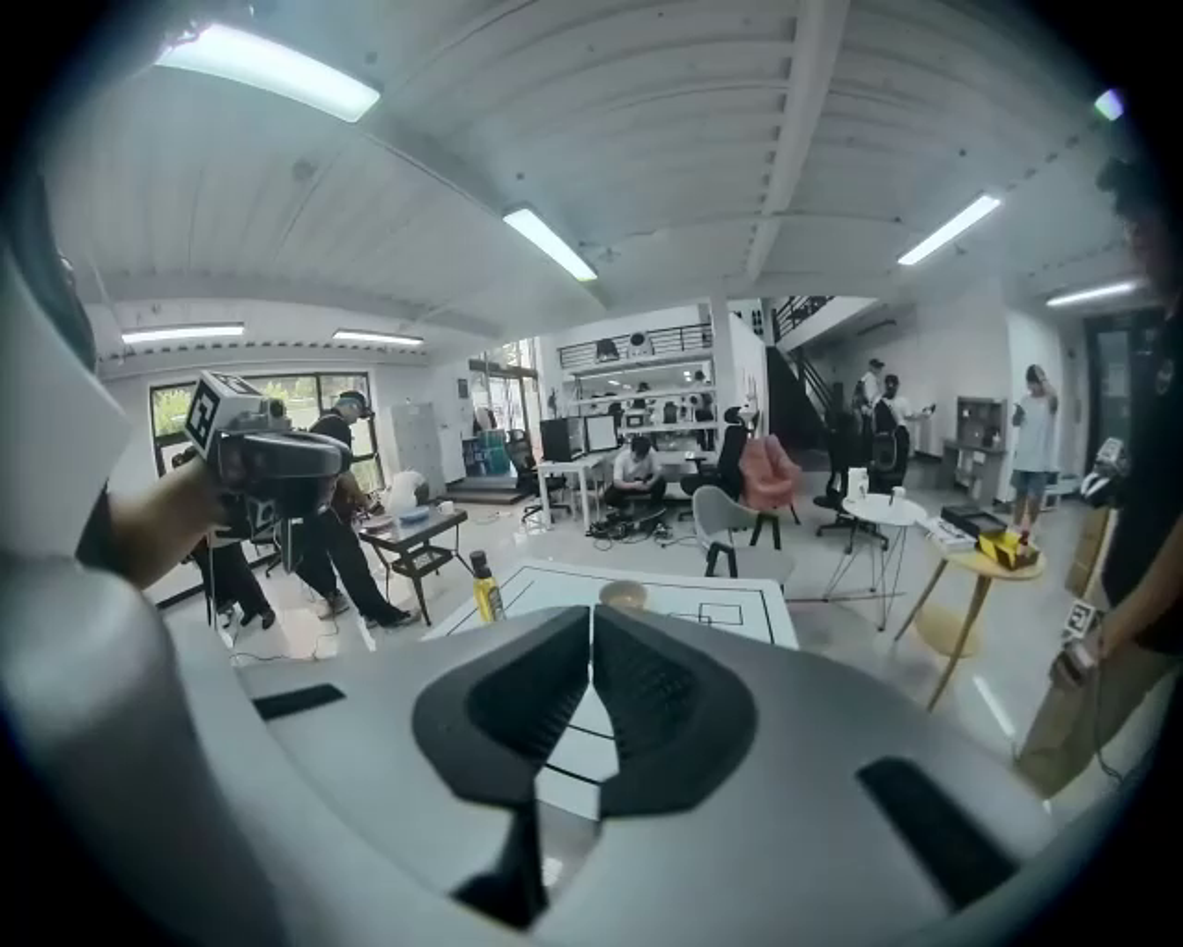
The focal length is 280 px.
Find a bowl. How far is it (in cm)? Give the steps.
Pixel: (625, 592)
Endpoints: (599, 594), (646, 594)
Size in the image = 646 - 599 = 47 px
Actual size ≈ 11.4 cm
Distance from the camera = focal length * actual size / size in the image = 280 * 11.4 / 47 = 67.9 cm
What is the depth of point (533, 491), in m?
3.428
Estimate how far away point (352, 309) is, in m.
2.097
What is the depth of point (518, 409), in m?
6.393
